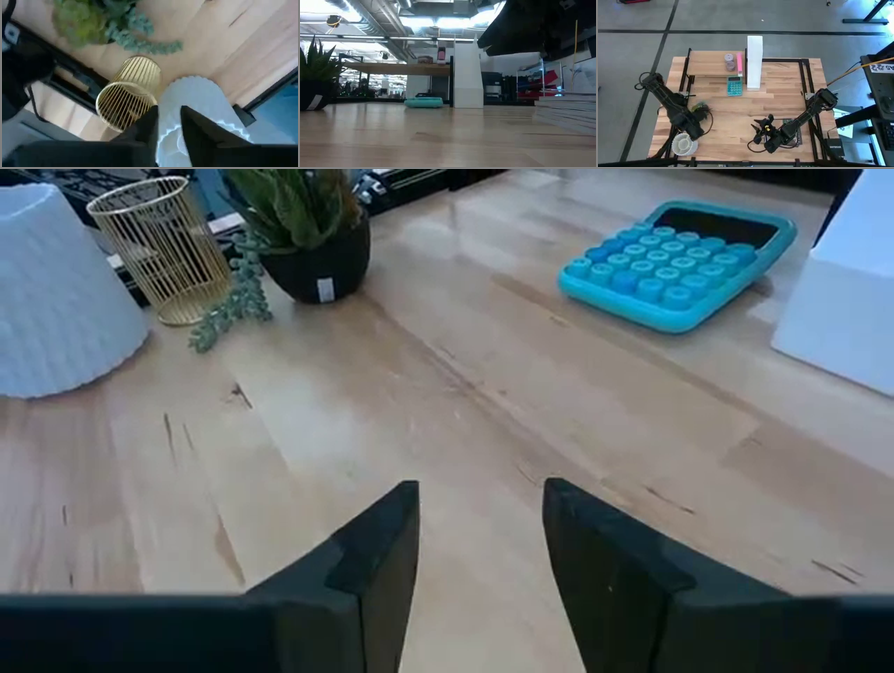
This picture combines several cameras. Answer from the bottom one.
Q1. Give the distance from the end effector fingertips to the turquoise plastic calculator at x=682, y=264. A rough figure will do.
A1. 0.28 m.

